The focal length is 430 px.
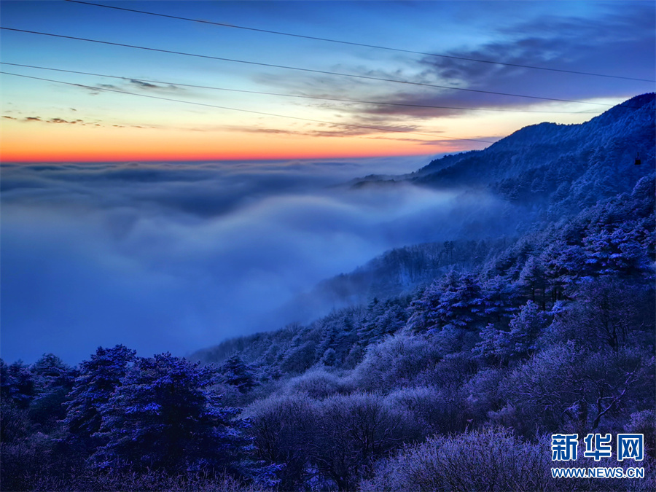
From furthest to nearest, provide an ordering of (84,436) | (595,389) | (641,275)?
(641,275)
(84,436)
(595,389)

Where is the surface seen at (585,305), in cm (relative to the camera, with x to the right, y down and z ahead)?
(2068, 480, 3438)

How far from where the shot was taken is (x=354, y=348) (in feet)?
243

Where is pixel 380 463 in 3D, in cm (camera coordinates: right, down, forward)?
(262, 1078, 2127)

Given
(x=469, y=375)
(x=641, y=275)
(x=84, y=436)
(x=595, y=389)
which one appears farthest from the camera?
(x=641, y=275)

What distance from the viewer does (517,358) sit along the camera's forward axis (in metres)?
36.4

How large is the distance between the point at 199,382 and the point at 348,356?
54.6 metres

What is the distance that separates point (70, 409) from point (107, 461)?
15611 mm

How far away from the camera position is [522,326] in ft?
122

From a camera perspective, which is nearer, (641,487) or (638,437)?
(641,487)

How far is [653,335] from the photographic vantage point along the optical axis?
98.0 ft

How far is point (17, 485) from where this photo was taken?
17594 mm

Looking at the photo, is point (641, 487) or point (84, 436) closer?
point (641, 487)

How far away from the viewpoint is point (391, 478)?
53.1 ft

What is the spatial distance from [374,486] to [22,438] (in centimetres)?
2137

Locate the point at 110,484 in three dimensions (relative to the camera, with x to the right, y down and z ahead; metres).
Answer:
(-8.13, 8.90, 16.00)

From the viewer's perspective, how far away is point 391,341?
53.8 m

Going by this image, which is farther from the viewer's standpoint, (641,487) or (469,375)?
(469,375)

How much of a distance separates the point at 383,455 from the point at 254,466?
7964mm

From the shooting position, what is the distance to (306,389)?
4016 cm

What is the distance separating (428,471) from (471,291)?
38.3 m

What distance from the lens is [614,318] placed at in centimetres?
3161

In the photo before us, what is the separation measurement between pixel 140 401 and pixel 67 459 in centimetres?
804
